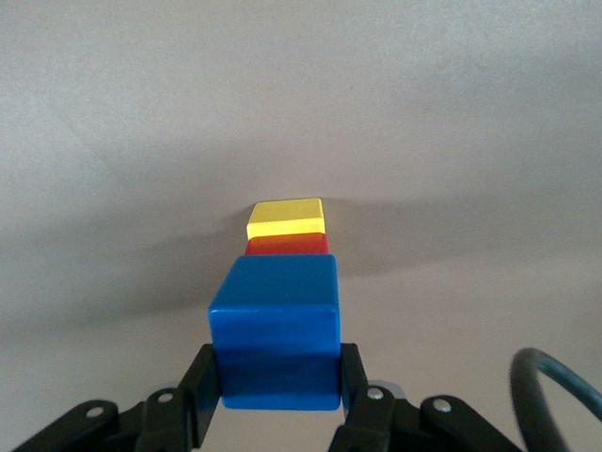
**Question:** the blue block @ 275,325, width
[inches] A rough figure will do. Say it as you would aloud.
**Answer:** two inches

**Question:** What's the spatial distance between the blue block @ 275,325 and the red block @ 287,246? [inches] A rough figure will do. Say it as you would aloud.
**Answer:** three inches

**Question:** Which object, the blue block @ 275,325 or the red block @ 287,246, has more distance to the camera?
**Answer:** the red block

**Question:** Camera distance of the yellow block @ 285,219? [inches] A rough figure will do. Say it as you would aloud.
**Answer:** nine inches

